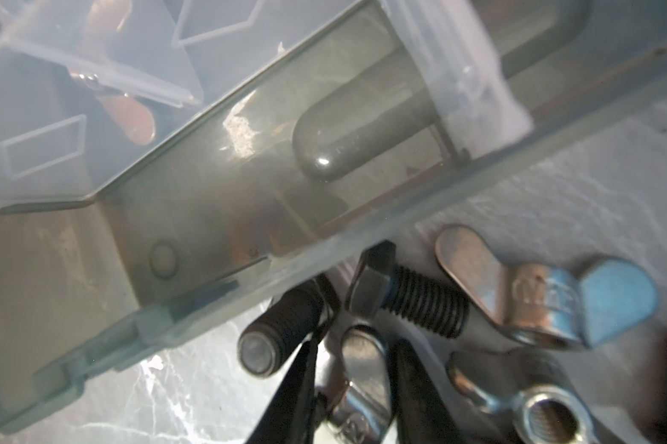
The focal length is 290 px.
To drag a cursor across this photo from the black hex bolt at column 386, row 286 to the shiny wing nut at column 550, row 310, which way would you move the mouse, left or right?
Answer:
right
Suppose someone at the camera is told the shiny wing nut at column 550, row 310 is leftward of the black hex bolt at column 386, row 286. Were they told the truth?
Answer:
no
